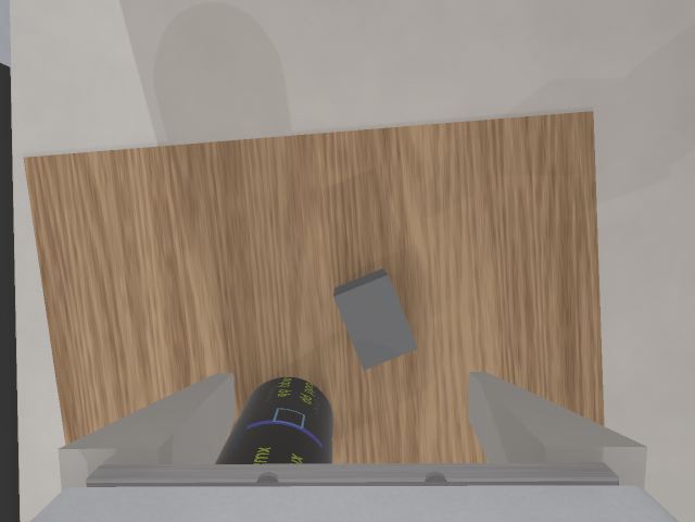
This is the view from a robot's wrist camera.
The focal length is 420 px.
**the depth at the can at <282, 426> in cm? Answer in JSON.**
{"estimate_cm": 23.0}

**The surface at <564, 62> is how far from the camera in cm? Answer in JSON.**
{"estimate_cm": 29.7}

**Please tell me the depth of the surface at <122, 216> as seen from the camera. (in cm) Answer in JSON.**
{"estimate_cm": 29.7}

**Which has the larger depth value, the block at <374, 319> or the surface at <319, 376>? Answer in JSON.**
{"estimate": "surface at <319, 376>"}

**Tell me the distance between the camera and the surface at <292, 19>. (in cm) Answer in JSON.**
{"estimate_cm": 29.0}

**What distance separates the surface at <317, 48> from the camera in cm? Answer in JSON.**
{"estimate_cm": 29.2}

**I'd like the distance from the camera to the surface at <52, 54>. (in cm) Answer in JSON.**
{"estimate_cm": 28.8}

